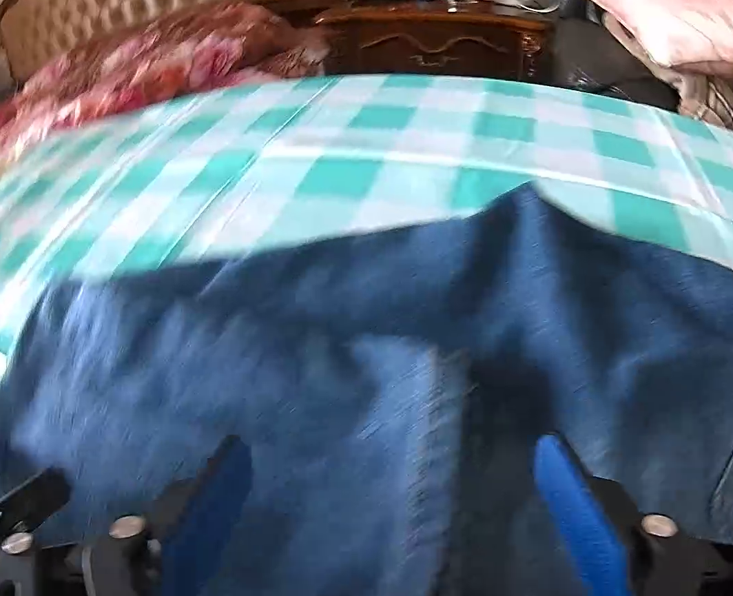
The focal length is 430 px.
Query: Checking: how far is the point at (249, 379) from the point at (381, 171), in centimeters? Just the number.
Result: 19.9
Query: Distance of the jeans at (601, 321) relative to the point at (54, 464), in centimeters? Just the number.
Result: 28.2
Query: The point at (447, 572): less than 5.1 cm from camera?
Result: no
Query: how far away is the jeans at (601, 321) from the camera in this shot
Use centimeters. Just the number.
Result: 17.4
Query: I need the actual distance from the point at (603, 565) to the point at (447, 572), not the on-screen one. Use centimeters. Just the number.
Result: 7.4
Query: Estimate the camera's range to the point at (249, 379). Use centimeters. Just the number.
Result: 18.0
